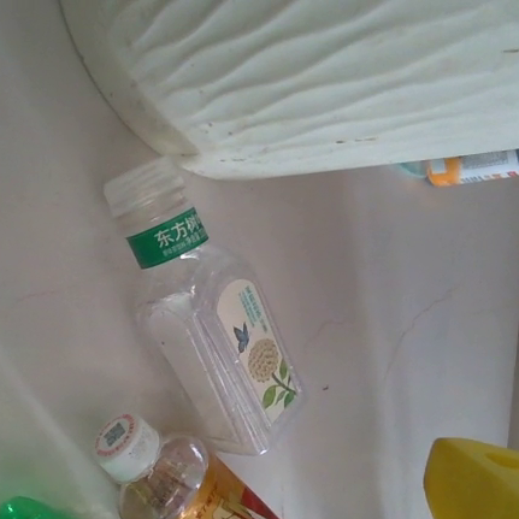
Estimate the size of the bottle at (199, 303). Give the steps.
Real size ~ 15.9 cm
Edge pixels: (126, 173), (275, 438)
Size in pixels = sqrt((275 - 126)**2 + (438 - 173)**2) = 304 px
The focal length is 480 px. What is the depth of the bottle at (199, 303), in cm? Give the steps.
Distance from the camera = focal length * real size / size in pixels = 480 * 15.9 / 304 = 25.1 cm
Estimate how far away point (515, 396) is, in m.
0.663
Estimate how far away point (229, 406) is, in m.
0.241
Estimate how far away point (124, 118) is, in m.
0.259
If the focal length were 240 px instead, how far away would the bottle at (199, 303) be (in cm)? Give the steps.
Distance from the camera = focal length * real size / size in pixels = 240 * 15.9 / 304 = 12.6 cm
